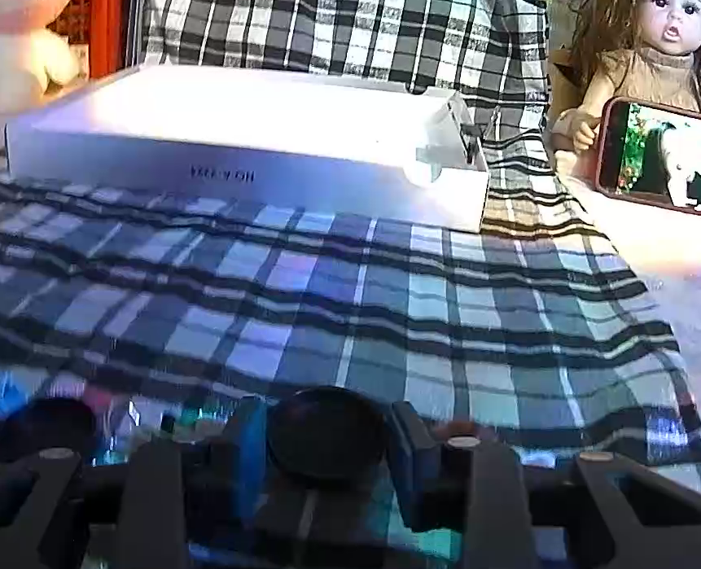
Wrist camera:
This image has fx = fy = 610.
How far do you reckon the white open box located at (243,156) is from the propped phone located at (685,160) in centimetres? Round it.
~34 centimeters.
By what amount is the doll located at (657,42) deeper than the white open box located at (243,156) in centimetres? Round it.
~12 centimeters.
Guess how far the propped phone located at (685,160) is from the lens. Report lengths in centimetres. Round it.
~43 centimeters.
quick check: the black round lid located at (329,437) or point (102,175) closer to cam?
The black round lid located at (329,437).
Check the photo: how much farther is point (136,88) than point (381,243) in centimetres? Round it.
~19 centimeters.
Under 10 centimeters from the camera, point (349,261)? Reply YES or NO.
NO.
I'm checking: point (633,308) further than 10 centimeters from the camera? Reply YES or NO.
YES.
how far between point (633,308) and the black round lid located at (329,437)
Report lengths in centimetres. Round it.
~19 centimeters.
